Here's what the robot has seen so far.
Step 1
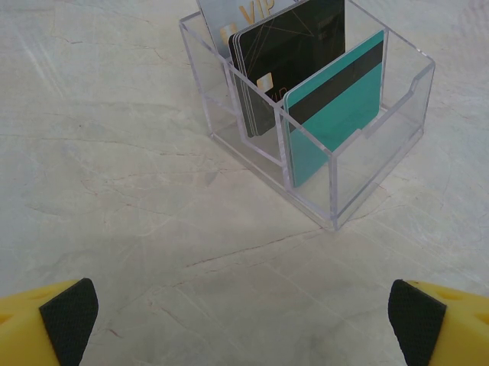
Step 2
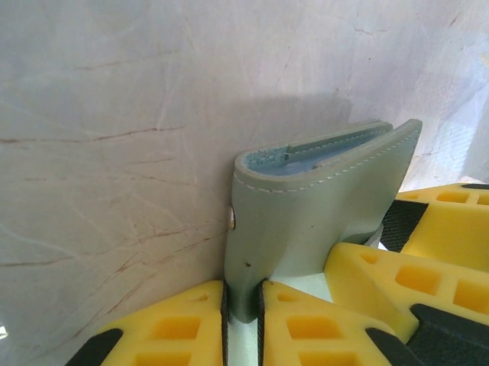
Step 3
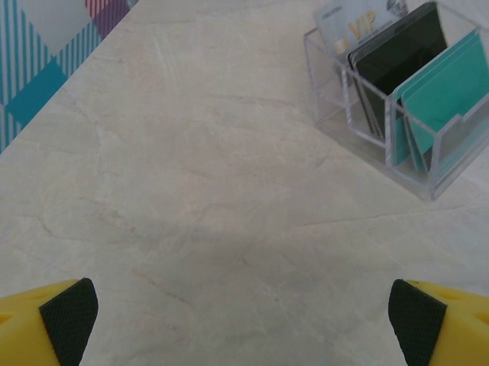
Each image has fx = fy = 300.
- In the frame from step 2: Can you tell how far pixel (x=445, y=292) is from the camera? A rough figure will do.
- 7 cm
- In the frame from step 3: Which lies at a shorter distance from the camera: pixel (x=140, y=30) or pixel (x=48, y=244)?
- pixel (x=48, y=244)
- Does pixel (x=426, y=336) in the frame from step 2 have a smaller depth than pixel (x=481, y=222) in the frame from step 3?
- yep
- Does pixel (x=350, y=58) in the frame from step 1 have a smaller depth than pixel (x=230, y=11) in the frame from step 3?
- yep
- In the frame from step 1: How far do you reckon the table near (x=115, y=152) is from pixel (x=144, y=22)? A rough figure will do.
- 15 cm
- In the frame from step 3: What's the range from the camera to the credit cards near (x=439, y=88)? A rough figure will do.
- 18 cm
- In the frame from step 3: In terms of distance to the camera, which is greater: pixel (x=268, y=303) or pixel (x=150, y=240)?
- pixel (x=150, y=240)
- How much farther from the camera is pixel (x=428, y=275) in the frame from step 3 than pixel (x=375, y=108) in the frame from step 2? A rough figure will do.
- 6 cm
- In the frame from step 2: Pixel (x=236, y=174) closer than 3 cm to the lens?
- nope
